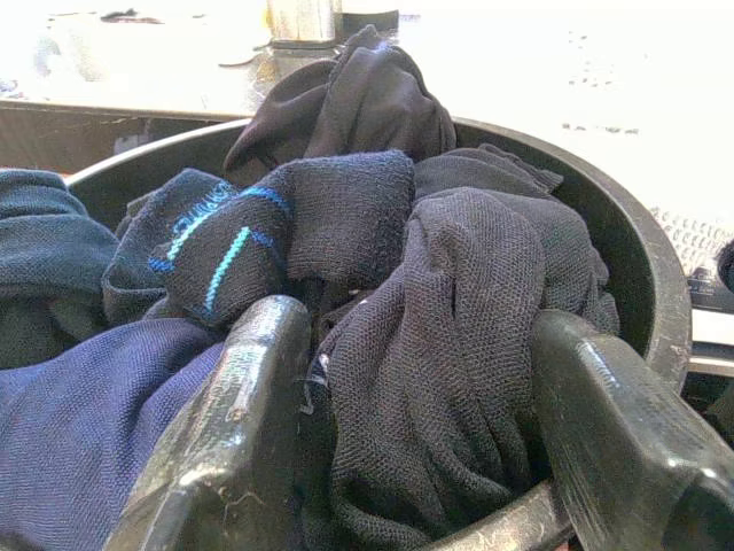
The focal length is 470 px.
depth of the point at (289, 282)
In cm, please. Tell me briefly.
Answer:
I'd say 14.4 centimeters.
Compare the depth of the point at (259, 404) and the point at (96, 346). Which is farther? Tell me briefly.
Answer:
The point at (96, 346) is farther.
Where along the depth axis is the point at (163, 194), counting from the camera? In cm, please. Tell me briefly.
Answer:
Looks like 20.2 centimeters.
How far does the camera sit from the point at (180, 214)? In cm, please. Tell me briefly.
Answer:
Roughly 20.2 centimeters from the viewpoint.
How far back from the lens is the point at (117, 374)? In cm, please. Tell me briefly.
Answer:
Close to 11.1 centimeters.
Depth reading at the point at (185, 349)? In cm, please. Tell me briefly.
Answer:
12.6 centimeters or so.
